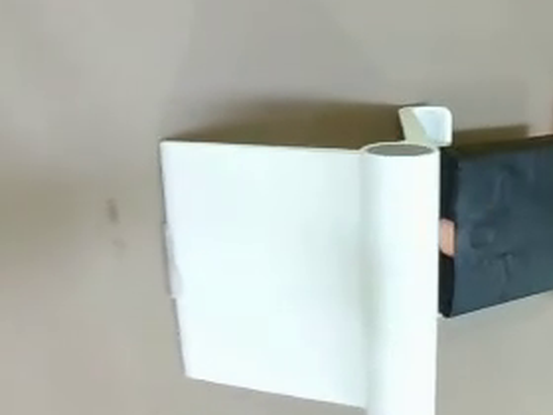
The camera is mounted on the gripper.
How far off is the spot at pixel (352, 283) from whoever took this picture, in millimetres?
255 millimetres
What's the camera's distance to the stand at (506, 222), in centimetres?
32 centimetres
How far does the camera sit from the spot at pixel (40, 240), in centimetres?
27 centimetres
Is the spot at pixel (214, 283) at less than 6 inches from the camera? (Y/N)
N
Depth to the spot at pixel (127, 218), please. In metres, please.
0.28 metres
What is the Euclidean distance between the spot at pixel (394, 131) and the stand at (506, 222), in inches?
3 inches
